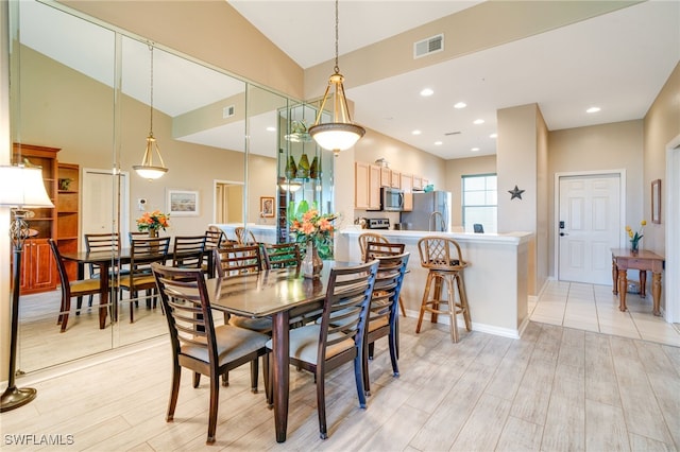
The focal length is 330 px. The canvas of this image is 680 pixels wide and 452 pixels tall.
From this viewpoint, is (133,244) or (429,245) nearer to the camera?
(133,244)

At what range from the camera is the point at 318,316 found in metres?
2.61

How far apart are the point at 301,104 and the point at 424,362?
379cm

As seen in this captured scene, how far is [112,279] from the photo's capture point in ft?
9.69

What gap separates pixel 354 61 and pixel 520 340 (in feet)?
12.5

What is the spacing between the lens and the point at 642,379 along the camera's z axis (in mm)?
2518

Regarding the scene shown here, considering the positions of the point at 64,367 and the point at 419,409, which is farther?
the point at 64,367

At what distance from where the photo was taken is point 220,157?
13.0 feet

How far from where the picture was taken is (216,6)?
11.7ft

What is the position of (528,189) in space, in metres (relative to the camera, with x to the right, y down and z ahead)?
(2.74, -0.53, 4.78)

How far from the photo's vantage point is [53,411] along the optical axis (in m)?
2.11

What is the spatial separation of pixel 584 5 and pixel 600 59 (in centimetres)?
92

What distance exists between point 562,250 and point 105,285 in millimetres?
7215

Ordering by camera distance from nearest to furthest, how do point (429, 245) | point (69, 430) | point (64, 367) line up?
point (69, 430)
point (64, 367)
point (429, 245)

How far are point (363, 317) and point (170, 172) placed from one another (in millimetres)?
2621

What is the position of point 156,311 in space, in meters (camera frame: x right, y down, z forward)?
(-1.88, 0.88, 3.38)

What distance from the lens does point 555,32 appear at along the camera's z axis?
9.76 ft

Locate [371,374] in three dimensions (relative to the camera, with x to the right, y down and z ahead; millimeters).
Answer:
(248, 1175, 2605)

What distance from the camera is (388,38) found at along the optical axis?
396cm

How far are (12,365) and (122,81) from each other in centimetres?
237

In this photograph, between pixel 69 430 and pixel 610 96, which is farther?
pixel 610 96

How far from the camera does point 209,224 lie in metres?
3.82

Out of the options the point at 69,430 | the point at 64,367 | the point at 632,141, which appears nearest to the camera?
the point at 69,430
